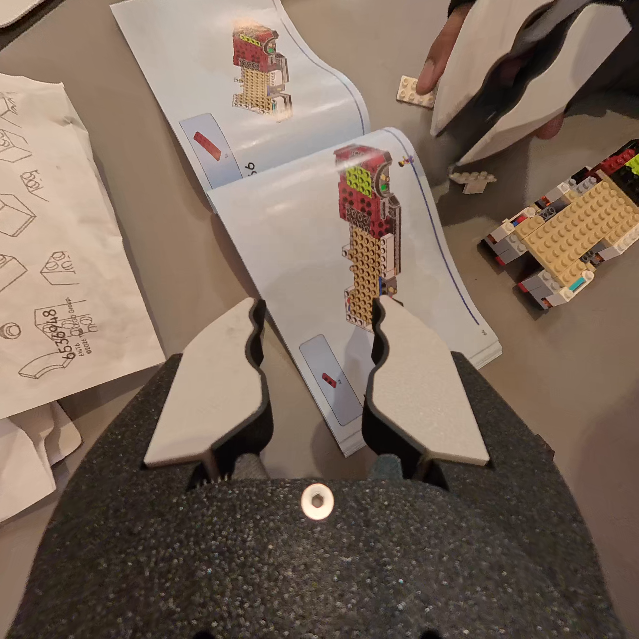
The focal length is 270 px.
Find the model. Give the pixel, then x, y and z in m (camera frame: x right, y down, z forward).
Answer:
[574, 228], at (0.178, -0.064, 0.187)

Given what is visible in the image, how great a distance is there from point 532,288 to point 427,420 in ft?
0.565

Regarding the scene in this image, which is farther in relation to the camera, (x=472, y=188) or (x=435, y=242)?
(x=472, y=188)

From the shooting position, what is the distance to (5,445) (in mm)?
120

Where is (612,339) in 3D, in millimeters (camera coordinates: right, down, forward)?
(213, 15, 195)

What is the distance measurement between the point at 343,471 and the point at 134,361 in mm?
128

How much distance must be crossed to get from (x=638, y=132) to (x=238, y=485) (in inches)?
16.68

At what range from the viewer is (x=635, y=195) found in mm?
194

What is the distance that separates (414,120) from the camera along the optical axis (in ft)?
0.729

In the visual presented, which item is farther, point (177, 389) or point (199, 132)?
point (199, 132)

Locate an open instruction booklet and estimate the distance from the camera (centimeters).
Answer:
(304,242), 15.5 centimeters

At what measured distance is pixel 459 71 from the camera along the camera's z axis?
135mm

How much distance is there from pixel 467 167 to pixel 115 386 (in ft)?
0.957

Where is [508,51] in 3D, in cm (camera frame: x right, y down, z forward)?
(9.2, -13.1, 13.1)

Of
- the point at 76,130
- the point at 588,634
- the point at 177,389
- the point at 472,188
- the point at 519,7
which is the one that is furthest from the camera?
the point at 472,188

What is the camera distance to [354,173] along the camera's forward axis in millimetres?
160

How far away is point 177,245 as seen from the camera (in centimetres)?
17.3

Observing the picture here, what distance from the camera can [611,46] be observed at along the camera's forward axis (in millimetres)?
134

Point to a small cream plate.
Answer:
(411, 91)

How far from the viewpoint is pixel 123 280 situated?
0.448 feet
